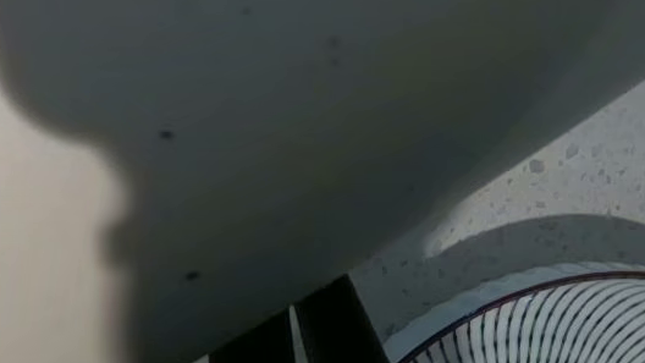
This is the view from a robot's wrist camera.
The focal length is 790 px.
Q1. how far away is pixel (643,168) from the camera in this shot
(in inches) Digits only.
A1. 10.6

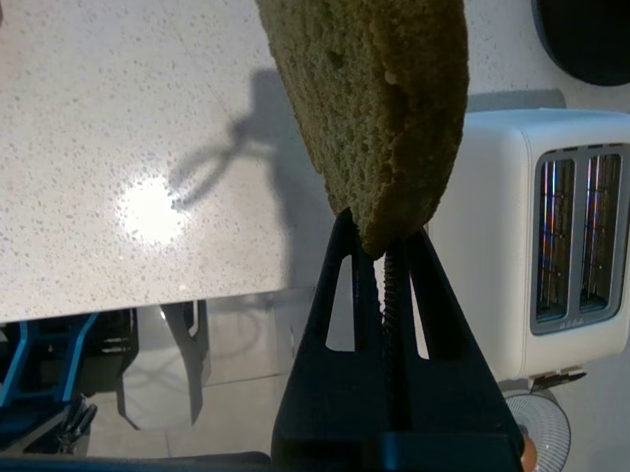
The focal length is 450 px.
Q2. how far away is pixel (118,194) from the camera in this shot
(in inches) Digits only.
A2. 16.4

